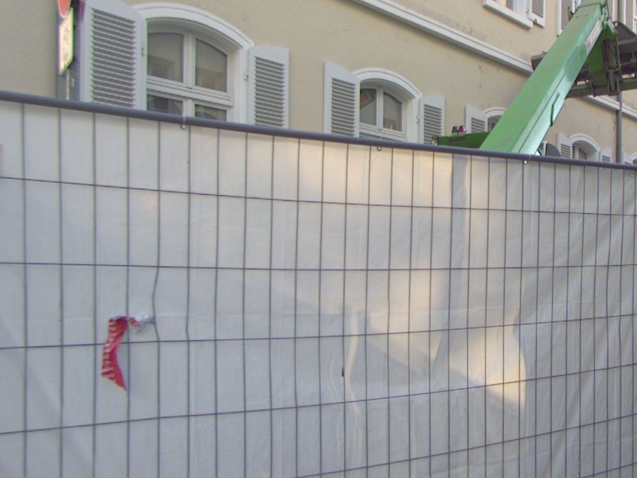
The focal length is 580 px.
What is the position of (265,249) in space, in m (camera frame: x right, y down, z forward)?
(-0.20, 0.04, 2.30)

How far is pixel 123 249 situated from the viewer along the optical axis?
7.05ft

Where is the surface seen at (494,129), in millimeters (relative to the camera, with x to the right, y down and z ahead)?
(1557, -938, 4961)

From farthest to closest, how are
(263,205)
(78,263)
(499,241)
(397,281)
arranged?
(499,241)
(397,281)
(263,205)
(78,263)

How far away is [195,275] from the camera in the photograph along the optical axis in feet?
7.29

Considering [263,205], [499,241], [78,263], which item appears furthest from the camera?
[499,241]

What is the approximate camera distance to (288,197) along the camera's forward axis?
2309 millimetres

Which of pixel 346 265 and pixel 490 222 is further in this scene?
pixel 490 222

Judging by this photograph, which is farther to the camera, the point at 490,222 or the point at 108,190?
the point at 490,222

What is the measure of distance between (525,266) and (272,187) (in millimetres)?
1273

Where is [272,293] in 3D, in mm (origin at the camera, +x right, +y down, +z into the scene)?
(-174, 207, 2299)

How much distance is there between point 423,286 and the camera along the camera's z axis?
2.49 meters

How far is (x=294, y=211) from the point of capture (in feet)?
7.66

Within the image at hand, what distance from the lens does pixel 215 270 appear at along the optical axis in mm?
2241

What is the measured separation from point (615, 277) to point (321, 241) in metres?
1.67

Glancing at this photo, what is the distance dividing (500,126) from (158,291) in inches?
146

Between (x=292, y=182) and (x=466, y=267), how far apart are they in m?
0.87

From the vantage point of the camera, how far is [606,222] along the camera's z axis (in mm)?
2872

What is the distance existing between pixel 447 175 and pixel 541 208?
21.8 inches

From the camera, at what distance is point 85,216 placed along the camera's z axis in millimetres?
2103

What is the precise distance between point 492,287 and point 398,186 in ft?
2.13

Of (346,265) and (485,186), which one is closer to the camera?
(346,265)

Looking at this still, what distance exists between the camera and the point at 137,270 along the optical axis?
217 centimetres
